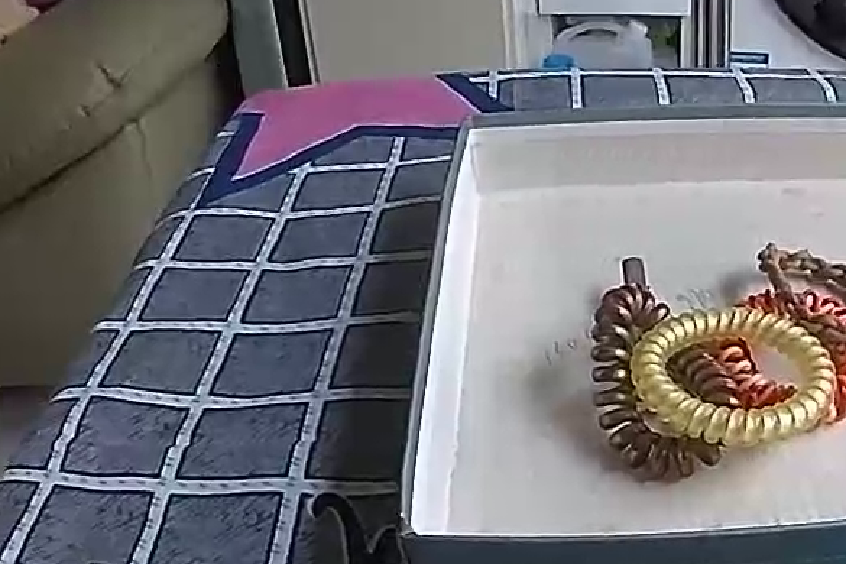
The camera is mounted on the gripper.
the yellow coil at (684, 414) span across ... 5.7 centimeters
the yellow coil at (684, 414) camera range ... 22.8 centimeters
